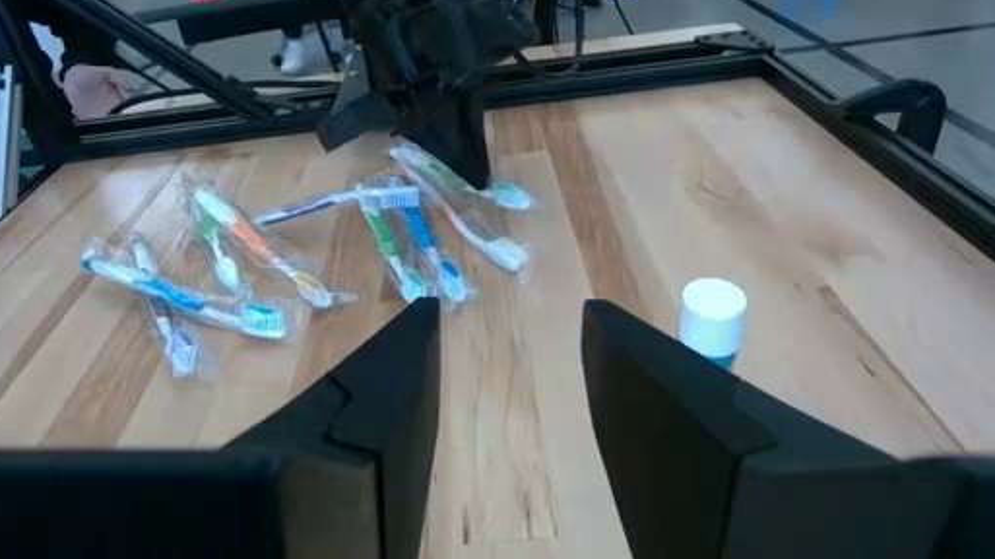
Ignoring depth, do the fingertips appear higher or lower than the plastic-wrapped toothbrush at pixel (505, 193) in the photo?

lower

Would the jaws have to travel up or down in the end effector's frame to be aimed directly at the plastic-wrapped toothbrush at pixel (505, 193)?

down

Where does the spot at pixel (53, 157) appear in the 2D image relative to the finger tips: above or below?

above

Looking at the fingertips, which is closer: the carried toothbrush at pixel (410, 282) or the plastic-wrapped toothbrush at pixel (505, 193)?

carried toothbrush

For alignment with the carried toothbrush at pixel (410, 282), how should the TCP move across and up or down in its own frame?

0.038 m to the left / 0.128 m down

